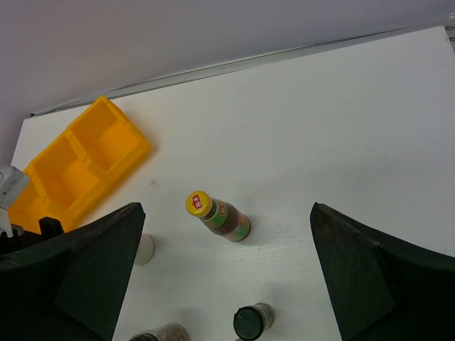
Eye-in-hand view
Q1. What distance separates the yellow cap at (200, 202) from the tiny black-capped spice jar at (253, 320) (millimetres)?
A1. About 169 millimetres

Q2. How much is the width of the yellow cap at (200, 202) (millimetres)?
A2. About 33 millimetres

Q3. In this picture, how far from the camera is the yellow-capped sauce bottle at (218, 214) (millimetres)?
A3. About 384 millimetres

